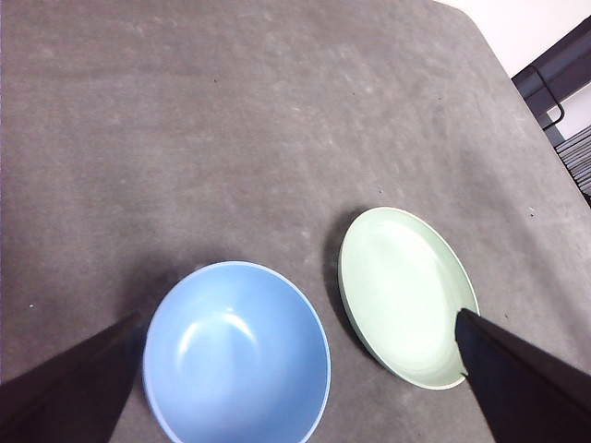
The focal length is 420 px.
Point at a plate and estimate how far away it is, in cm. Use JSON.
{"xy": [408, 293], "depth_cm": 47.2}
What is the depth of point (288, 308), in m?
0.343
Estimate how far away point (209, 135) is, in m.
0.424
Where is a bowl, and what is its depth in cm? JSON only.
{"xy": [235, 353], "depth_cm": 33.5}
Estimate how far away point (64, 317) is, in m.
0.285
